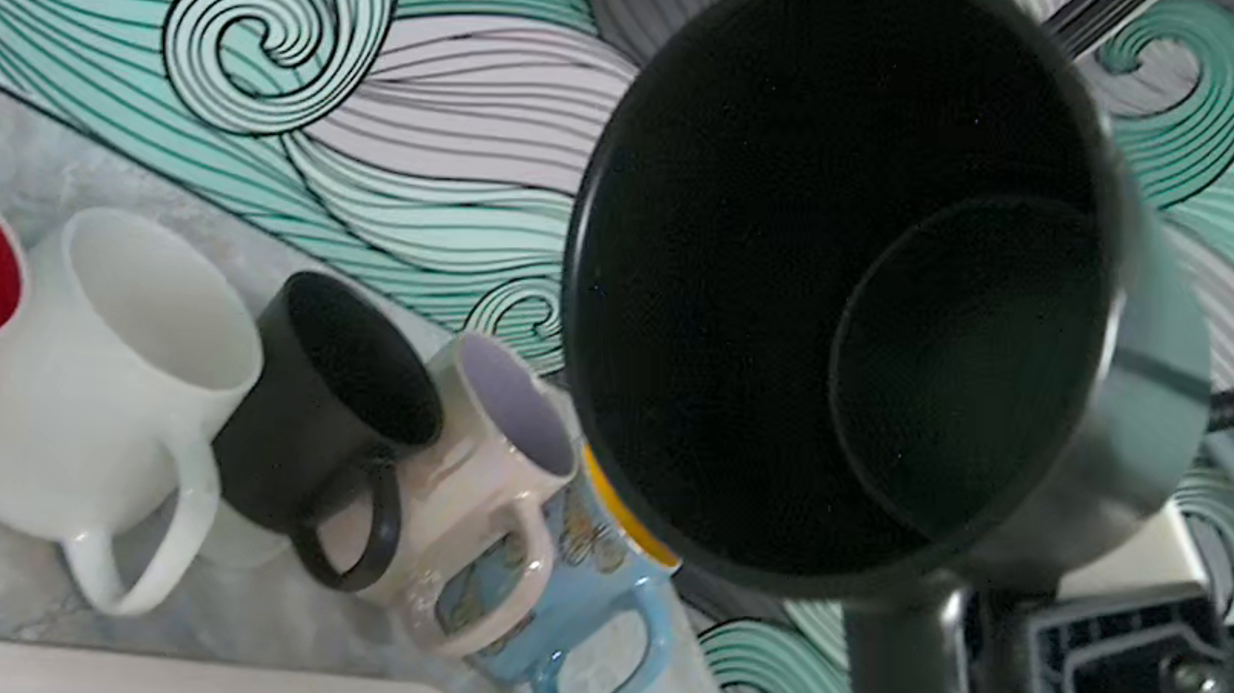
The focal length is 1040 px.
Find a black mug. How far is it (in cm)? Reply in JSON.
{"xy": [285, 475], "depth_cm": 42.0}
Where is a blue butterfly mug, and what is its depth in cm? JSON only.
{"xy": [612, 564], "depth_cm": 52.7}
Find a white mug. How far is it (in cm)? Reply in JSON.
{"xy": [89, 411], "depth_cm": 34.9}
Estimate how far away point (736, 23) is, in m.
0.142
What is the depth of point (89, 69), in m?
0.577
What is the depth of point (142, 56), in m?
0.586
